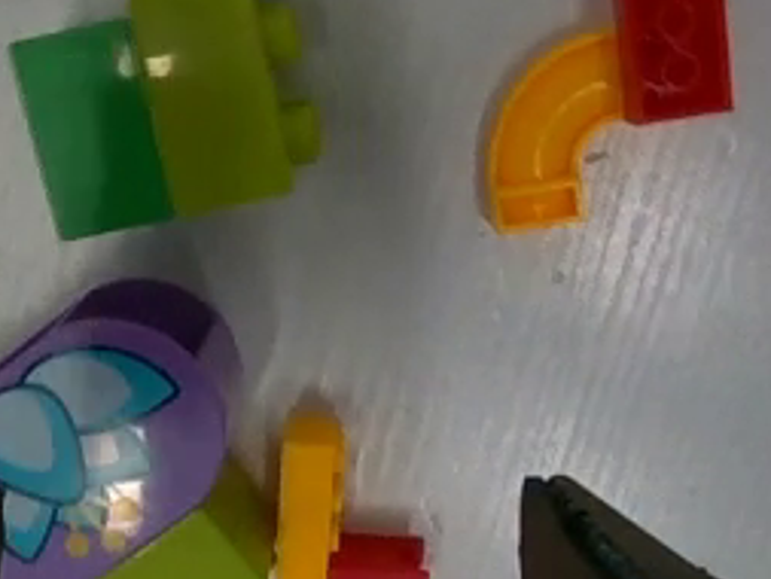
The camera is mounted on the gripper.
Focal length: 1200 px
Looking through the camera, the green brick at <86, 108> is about 184mm away.
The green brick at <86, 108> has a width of 19mm.
